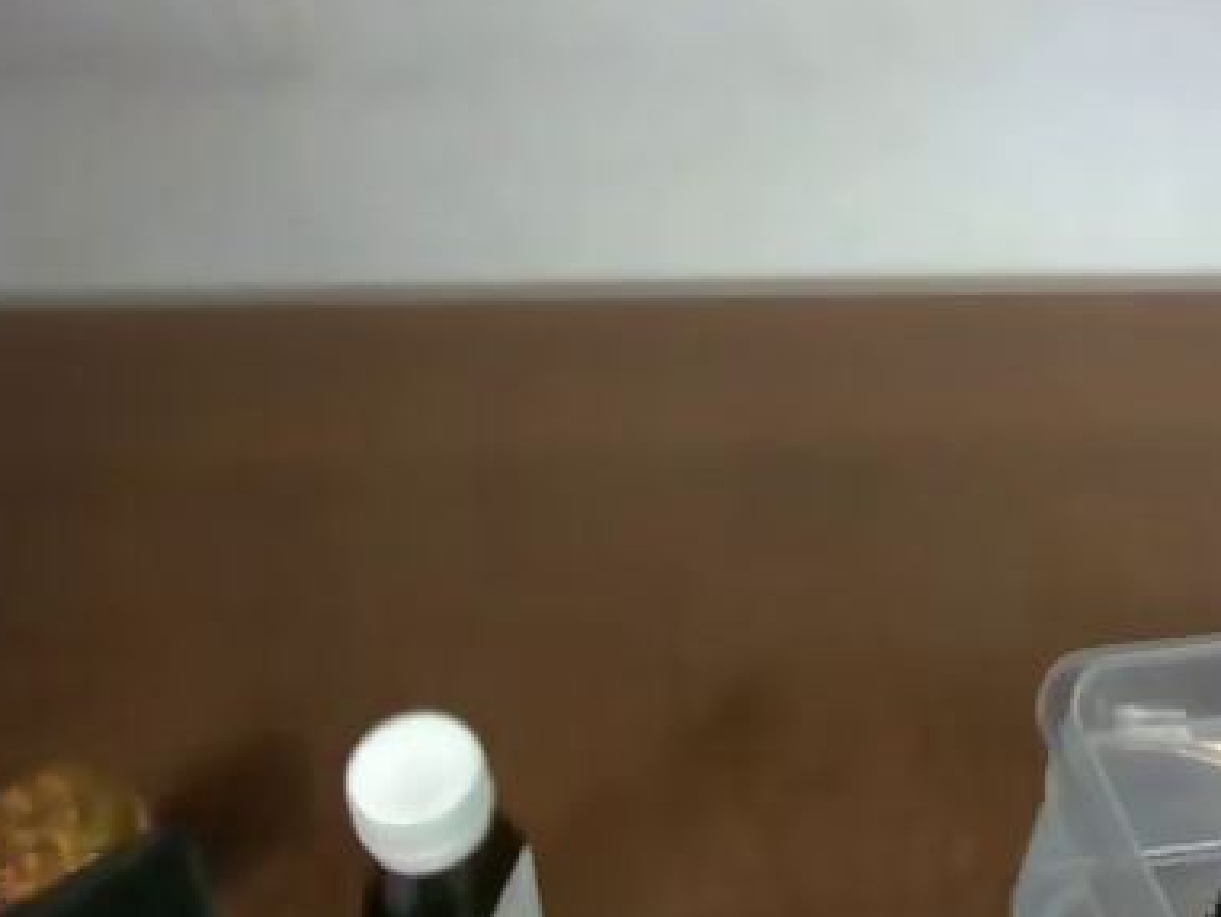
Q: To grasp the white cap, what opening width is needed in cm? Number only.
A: 3.0
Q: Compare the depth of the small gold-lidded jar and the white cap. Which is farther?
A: small gold-lidded jar
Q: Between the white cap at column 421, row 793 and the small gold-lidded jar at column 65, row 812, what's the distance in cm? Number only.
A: 12.8
